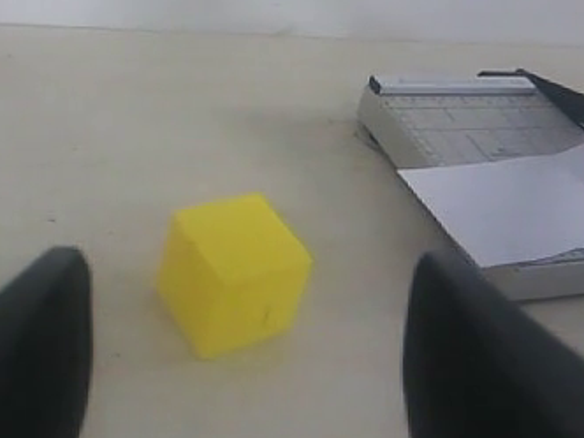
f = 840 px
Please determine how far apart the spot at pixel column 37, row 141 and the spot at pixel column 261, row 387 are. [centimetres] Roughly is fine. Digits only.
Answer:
25
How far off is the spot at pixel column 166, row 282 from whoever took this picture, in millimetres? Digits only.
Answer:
506
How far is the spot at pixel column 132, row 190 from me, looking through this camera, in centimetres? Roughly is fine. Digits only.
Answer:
59
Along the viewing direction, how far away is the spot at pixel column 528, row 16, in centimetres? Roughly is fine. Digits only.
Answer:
92
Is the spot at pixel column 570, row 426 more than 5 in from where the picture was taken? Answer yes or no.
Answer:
no
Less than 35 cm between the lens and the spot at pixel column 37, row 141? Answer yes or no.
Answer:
no
